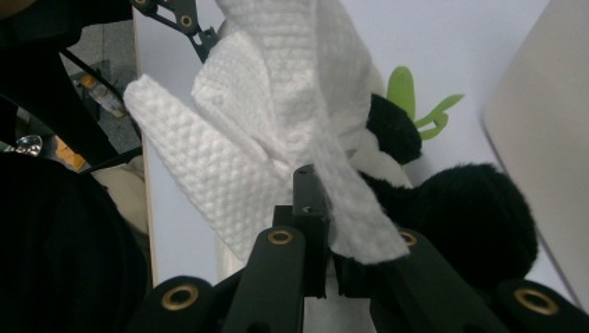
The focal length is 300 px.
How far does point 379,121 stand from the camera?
14.6cm

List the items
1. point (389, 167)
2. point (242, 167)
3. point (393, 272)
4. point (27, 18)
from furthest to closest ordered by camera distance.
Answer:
point (27, 18), point (389, 167), point (242, 167), point (393, 272)

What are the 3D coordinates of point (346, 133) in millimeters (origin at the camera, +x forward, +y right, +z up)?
(122, 21, 14)

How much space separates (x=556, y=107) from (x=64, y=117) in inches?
23.73

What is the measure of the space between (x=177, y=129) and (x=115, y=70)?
152.1cm

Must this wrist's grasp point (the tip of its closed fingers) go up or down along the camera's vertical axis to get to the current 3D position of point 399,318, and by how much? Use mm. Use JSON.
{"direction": "down", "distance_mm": 22}

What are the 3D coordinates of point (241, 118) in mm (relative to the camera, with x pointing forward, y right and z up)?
(131, -23, 21)

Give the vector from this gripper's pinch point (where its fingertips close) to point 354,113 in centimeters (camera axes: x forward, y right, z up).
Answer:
(1.1, 1.6, 3.0)

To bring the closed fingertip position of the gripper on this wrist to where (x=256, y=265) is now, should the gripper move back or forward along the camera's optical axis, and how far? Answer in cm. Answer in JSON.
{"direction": "back", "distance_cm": 4.9}

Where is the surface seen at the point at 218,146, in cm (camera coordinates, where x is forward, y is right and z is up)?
(11.5, -2.9, 0.8)

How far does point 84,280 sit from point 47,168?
0.165 metres

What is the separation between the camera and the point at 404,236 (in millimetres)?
73

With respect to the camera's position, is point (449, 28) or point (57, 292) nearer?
point (57, 292)

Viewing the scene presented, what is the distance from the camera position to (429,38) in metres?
0.322

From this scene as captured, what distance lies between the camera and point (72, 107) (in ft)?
1.561

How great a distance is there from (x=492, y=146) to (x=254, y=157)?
0.771 ft

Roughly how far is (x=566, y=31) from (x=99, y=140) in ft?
2.098

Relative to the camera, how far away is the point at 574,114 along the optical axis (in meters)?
0.171

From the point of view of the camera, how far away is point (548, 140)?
193mm

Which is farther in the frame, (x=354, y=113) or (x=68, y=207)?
(x=68, y=207)

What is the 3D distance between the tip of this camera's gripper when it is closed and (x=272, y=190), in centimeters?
1.8

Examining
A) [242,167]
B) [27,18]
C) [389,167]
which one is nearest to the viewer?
[242,167]

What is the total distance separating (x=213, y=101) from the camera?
0.137 metres

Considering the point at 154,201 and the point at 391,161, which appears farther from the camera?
the point at 154,201

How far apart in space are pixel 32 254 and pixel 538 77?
0.446 meters

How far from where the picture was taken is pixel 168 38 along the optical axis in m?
0.376

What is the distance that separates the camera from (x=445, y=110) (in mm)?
281
